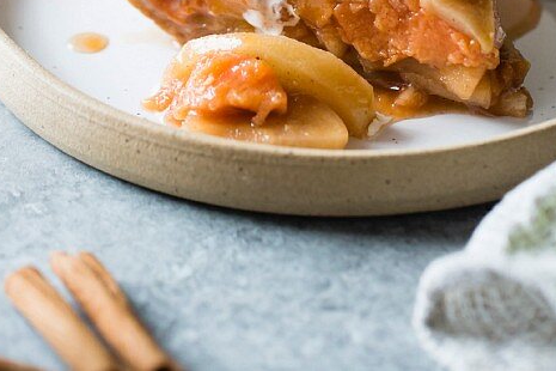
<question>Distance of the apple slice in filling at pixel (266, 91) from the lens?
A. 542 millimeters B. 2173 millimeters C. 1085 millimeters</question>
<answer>A</answer>
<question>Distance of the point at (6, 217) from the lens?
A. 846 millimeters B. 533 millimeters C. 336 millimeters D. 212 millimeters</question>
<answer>B</answer>
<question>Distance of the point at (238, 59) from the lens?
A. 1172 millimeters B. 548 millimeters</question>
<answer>B</answer>
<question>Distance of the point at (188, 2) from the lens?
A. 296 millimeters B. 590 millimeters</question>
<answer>B</answer>
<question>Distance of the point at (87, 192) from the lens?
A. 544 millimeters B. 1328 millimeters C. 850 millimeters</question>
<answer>A</answer>
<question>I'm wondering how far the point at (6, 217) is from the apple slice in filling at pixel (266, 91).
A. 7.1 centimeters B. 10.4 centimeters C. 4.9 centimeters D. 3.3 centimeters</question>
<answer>A</answer>
